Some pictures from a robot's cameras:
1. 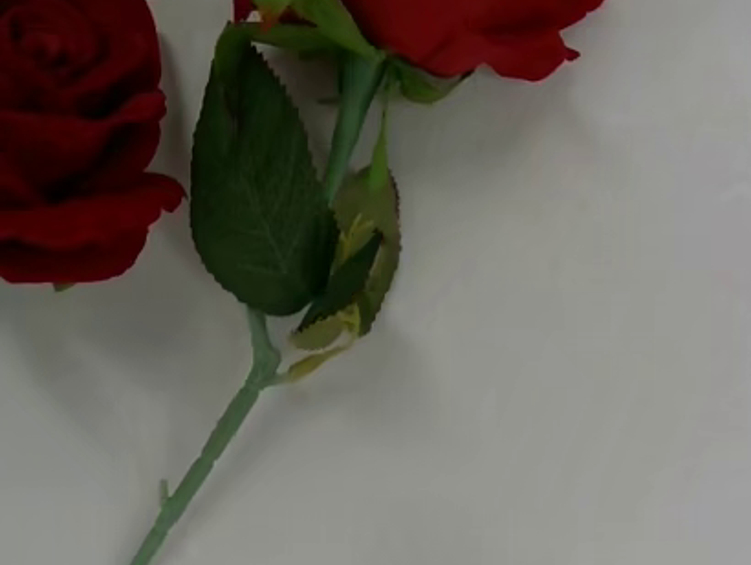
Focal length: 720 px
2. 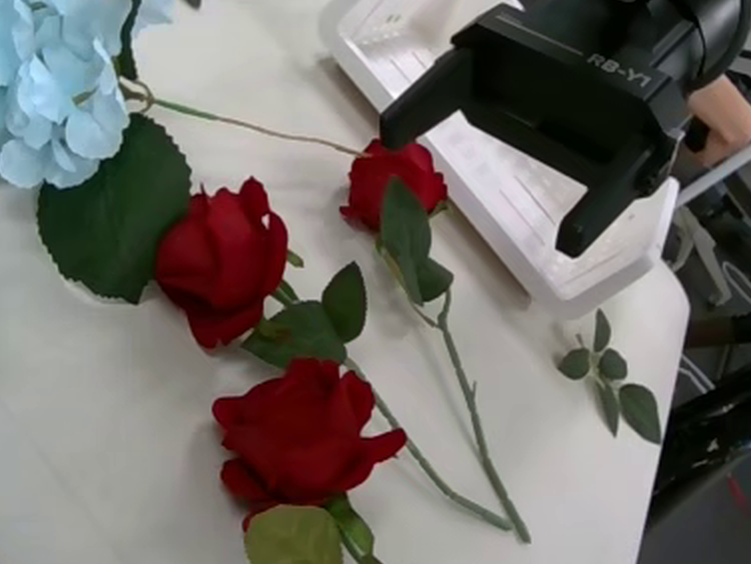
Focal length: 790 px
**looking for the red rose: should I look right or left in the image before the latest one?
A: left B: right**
A

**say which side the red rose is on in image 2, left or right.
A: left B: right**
A

